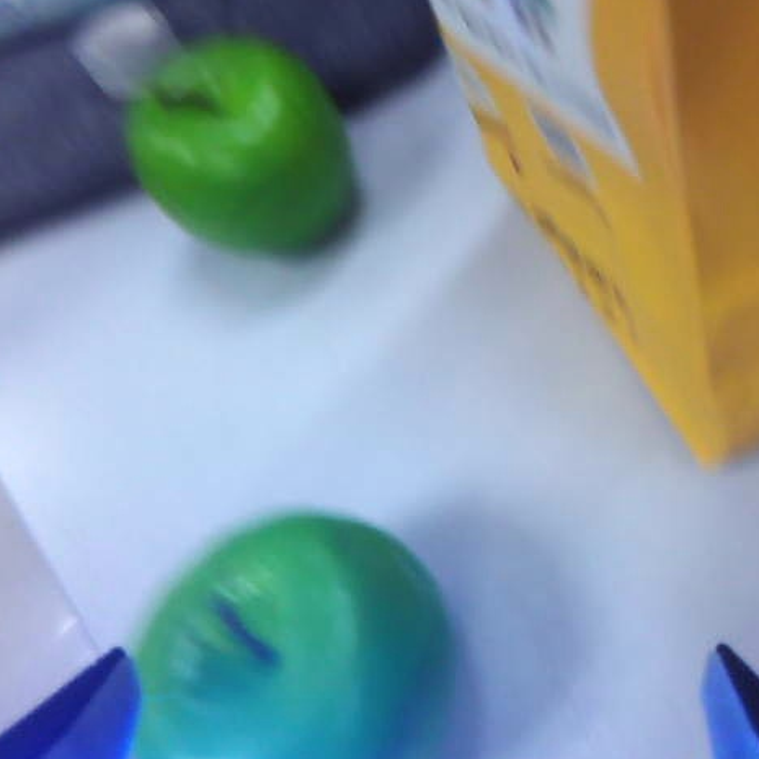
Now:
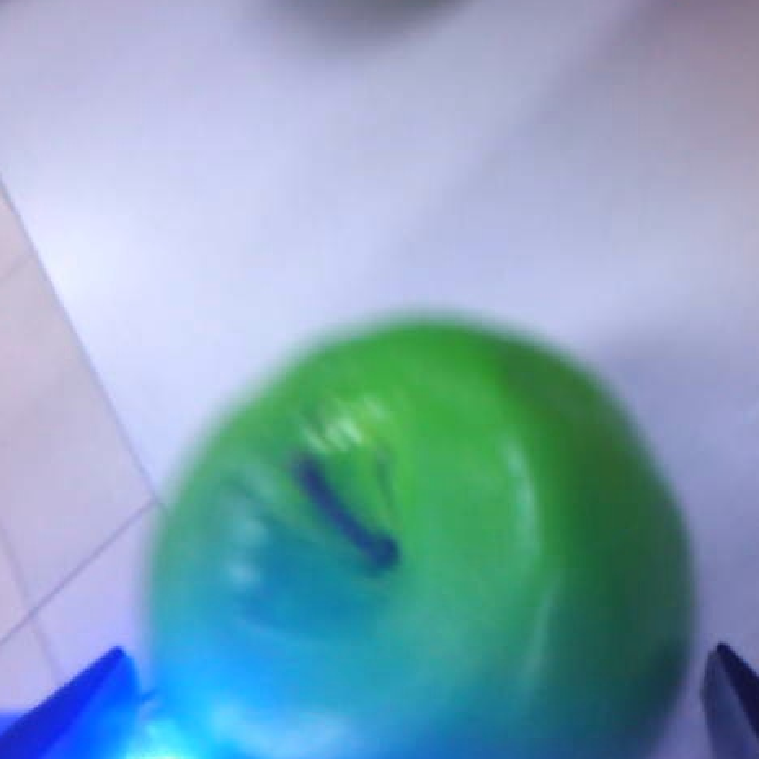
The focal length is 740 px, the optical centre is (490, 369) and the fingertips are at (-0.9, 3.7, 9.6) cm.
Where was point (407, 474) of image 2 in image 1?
[282, 609]
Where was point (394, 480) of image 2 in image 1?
[276, 613]
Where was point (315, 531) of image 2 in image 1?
[230, 646]
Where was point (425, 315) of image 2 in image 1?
[293, 511]
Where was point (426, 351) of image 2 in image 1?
[292, 534]
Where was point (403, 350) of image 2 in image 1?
[280, 534]
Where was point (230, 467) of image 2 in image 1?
[178, 614]
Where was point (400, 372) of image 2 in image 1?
[278, 549]
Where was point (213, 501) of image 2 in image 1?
[167, 635]
